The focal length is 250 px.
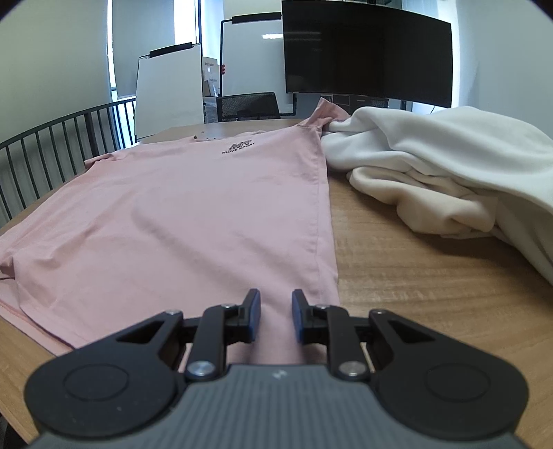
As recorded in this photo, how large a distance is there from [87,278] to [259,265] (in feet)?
0.630

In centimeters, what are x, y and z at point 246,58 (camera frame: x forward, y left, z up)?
(179.8, 26.3, 150.4)

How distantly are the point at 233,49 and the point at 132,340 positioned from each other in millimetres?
2385

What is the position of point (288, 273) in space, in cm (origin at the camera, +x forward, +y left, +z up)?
(22.6, -0.9, -3.4)

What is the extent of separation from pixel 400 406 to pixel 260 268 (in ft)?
0.642

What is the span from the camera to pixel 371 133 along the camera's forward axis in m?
0.365

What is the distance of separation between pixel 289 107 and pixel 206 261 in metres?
2.037

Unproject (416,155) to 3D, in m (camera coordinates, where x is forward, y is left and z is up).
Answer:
(0.282, -0.177, 0.102)

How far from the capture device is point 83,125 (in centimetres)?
150.3

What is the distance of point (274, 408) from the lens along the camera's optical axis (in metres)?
0.044

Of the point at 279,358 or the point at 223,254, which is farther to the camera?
the point at 223,254

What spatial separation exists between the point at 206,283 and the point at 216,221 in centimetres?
10.8

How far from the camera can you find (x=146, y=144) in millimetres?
767

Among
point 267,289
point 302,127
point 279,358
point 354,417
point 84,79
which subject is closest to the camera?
point 354,417

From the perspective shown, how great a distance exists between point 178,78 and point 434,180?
238.3 cm

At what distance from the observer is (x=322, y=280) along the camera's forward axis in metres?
0.213

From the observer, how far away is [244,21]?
1.659 m

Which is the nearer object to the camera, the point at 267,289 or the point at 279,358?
the point at 279,358

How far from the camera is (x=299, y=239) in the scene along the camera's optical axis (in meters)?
0.268

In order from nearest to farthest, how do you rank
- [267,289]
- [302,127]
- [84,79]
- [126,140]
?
[267,289] → [302,127] → [84,79] → [126,140]

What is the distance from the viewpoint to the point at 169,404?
0.142 ft

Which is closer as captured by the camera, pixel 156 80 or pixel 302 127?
pixel 302 127

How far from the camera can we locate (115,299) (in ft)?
0.656
